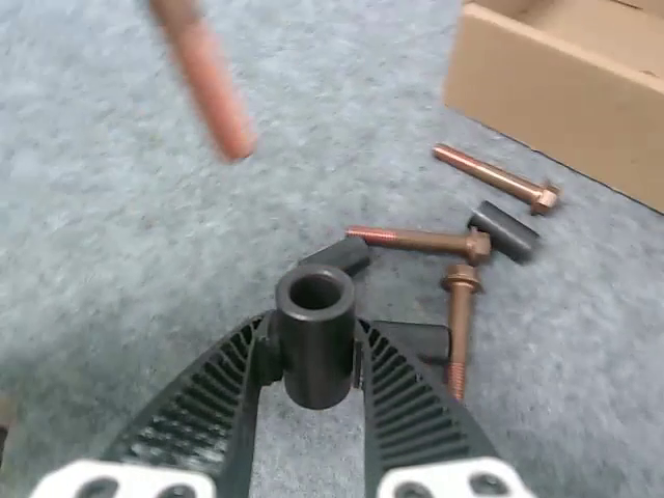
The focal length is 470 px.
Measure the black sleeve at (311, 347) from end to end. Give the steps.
Actual size ≈ 4.1 cm
Edge pixels: (311, 264), (311, 409)
Apparent size = 409 - 264 = 145 px
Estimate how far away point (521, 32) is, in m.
0.245
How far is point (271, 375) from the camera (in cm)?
12.2
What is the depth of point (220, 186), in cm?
27.5
